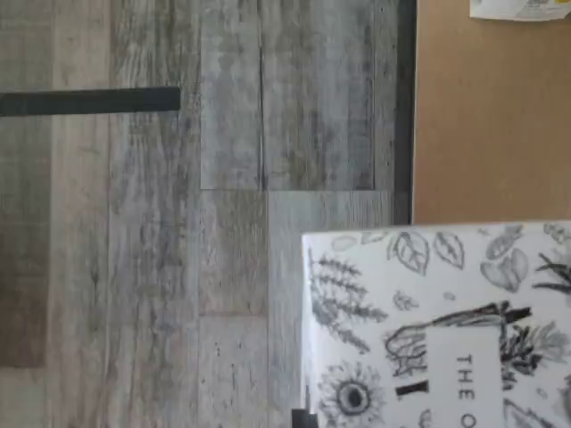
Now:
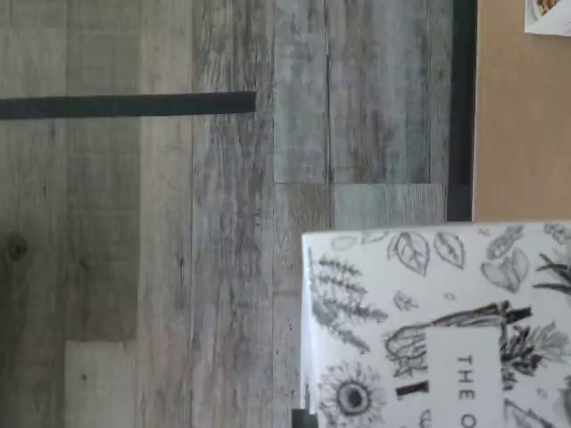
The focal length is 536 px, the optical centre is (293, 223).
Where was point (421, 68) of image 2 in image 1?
[364, 62]
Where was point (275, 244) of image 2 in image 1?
[201, 259]
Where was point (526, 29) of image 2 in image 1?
[472, 13]
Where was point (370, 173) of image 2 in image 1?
[308, 179]
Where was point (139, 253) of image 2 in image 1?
[49, 269]
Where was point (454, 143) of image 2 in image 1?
[401, 145]
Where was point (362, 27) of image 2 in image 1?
[299, 16]
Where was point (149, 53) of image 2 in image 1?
[62, 45]
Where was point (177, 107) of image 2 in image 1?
[92, 104]
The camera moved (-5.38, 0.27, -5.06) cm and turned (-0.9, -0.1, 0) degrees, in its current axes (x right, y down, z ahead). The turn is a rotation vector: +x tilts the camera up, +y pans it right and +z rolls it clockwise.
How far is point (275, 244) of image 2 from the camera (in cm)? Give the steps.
In image 1: (201, 259)
Lens distortion: small
With the camera's turn undone = (201, 259) rotated by (0.9, 0.1, 0) degrees = (202, 251)
Shift in x = 202 - 275 = -73 px
Pixels from centre = 202 - 293 = -91 px
Depth = (focal length × move right - pixels from centre × move ahead) / shift = (536 × (-5.38) - (-91) × (-5.06)) / (-73) = (-2883.68 - 460.46) / (-73) = -3344.14 / (-73) = 45.8 cm
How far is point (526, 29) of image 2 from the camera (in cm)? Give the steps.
In image 1: (472, 13)
Lens distortion: small
With the camera's turn undone = (472, 13) rotated by (0.9, 0.1, 0) degrees = (474, 3)
Shift in x = 474 - 526 = -52 px
Pixels from centre = 474 - 293 = 181 px
Depth = (focal length × move right - pixels from centre × move ahead) / shift = (536 × (-5.38) - 181 × (-5.06)) / (-52) = (-2883.68 - (-915.86)) / (-52) = -1967.82 / (-52) = 37.8 cm
